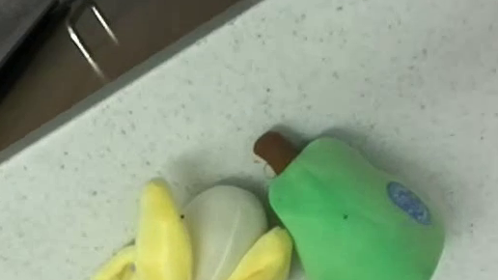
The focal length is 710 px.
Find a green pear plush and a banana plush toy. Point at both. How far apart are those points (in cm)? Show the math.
Green pear plush: pixel (366, 230), depth: about 30.4 cm
Banana plush toy: pixel (203, 268), depth: about 32.2 cm
Difference in the image plane: about 7.2 cm
Depth difference = 32.2 - 30.4 = 1.8 cm
Total distance = sqrt(difference in the image plane^2 + depth difference^2) = sqrt(7.2^2 + 1.8^2) = 7.4 cm
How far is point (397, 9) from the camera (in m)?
0.309
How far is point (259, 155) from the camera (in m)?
0.331
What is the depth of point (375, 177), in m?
0.313
